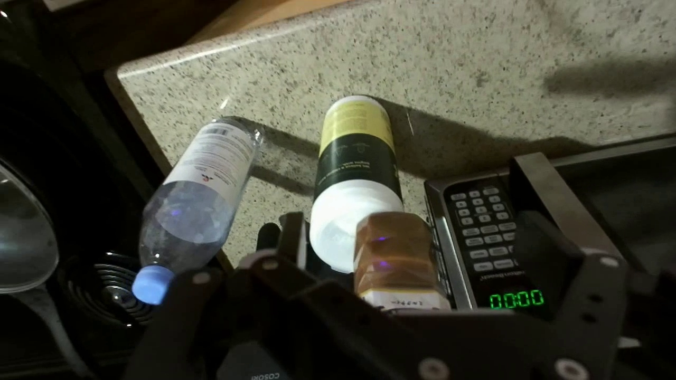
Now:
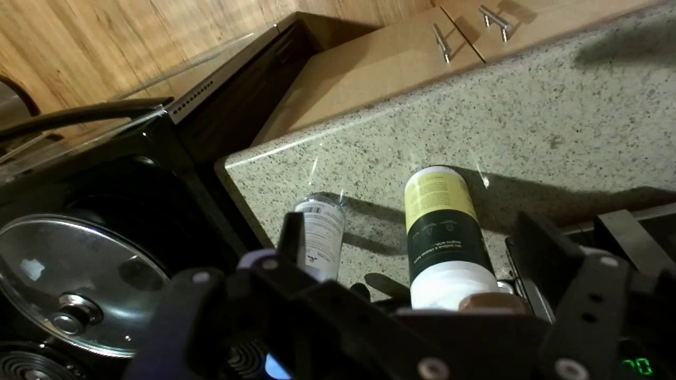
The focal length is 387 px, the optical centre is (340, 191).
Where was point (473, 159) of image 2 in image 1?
[398, 91]
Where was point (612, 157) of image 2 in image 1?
[535, 101]
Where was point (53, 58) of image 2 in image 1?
out of view
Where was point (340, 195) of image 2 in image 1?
[254, 122]
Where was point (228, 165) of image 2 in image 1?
[121, 74]
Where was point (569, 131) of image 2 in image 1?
[496, 68]
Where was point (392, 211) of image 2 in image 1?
[311, 145]
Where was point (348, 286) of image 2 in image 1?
[262, 228]
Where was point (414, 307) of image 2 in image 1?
[311, 228]
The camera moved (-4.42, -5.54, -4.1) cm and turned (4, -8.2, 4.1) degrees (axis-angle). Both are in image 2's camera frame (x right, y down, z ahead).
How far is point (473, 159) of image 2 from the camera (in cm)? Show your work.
Same point in image 1: (398, 91)
Lens distortion: small
Without the rotation = (398, 91) rotated by (-4, 8.2, -4.1) degrees = (448, 111)
Parallax in y = 111 - 159 = -48 px
Pixels from centre = 111 - 191 = -80 px
Depth = (focal length × move down - pixels from centre × move ahead) / parallax = (387 × (-5.54) - (-80) × (-4.1)) / (-48) = (-2143.98 - 328) / (-48) = -2471.98 / (-48) = 51.5 cm
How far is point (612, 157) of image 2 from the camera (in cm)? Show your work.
Same point in image 1: (535, 101)
Lens distortion: small
Without the rotation = (535, 101) rotated by (-4, 8.2, -4.1) degrees = (600, 106)
Parallax in y = 106 - 157 = -51 px
Pixels from centre = 106 - 191 = -85 px
Depth = (focal length × move down - pixels from centre × move ahead) / parallax = (387 × (-5.54) - (-85) × (-4.1)) / (-51) = (-2143.98 - 348.5) / (-51) = -2492.48 / (-51) = 48.9 cm
